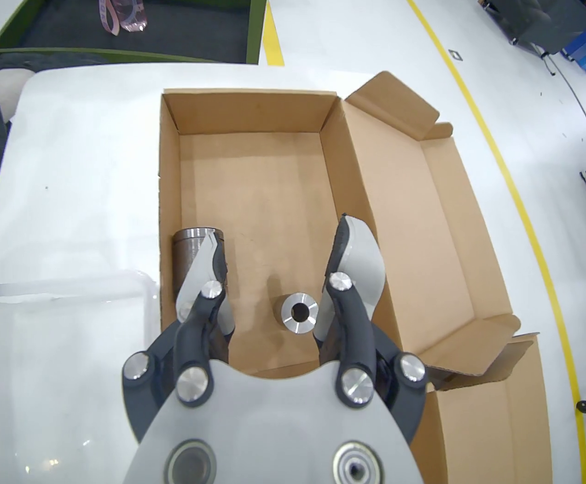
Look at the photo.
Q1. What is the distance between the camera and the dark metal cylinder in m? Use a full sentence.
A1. Judging by eye, the dark metal cylinder is 0.207 m from the camera.

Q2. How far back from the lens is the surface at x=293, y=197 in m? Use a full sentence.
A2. The distance from the camera to the surface at x=293, y=197 is 0.293 m.

